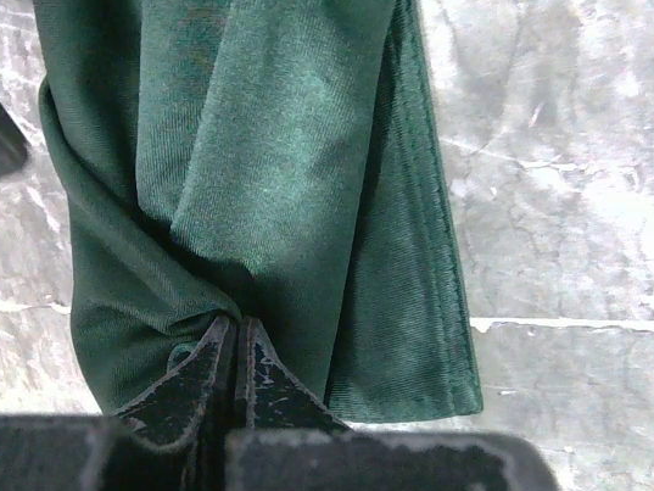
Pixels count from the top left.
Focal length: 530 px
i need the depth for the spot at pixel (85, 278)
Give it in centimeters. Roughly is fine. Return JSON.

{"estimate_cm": 15}

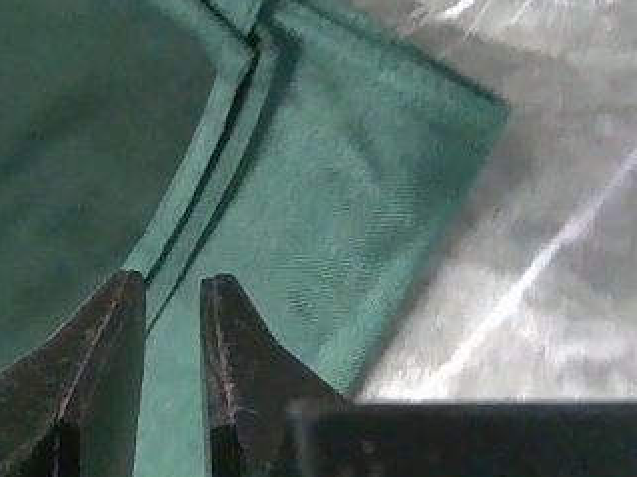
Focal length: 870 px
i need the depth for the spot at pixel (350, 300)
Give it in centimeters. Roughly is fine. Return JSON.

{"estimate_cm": 21}

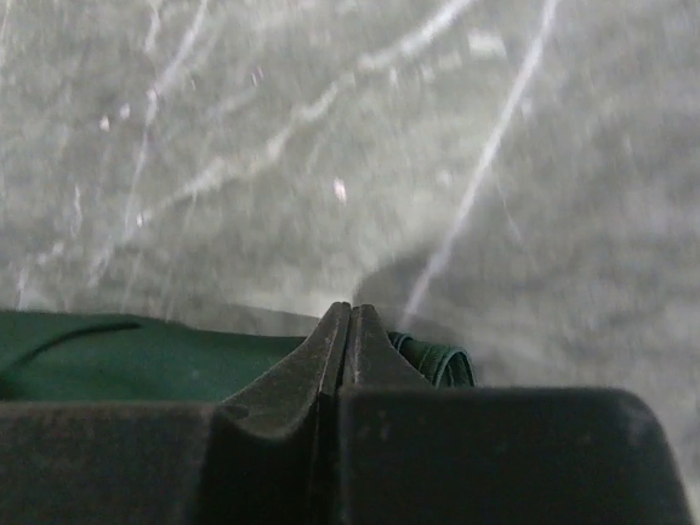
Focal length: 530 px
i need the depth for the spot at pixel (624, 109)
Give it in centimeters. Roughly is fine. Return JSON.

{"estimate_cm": 12}

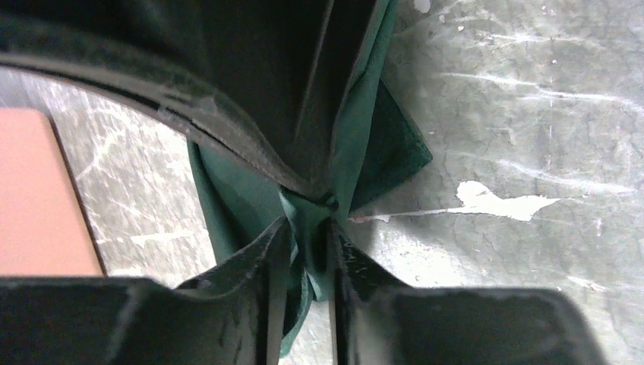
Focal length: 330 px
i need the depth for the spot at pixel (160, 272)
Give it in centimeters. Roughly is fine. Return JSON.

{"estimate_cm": 29}

